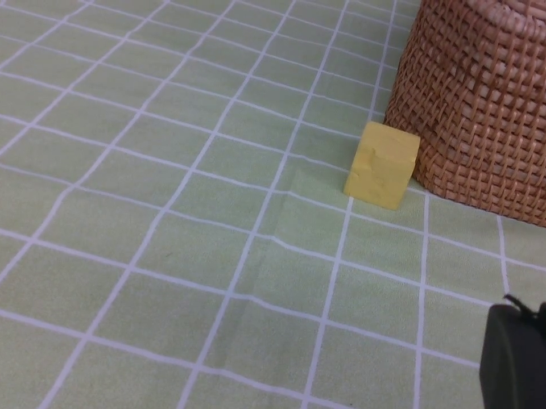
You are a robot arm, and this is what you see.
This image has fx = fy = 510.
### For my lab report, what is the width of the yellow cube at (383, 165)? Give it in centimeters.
3.4

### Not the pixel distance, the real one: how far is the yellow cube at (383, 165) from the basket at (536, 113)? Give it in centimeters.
8.7

